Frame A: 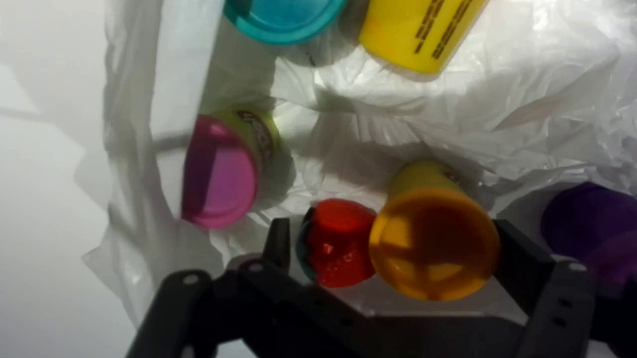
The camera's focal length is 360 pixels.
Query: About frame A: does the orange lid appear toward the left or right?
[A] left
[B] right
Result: B
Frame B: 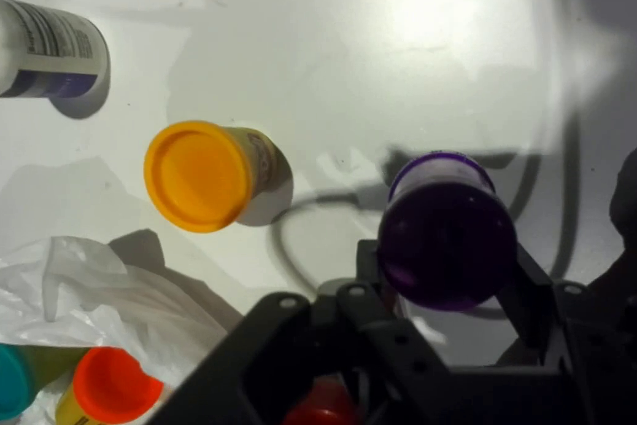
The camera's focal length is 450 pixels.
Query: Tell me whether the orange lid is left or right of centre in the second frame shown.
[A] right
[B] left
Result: B
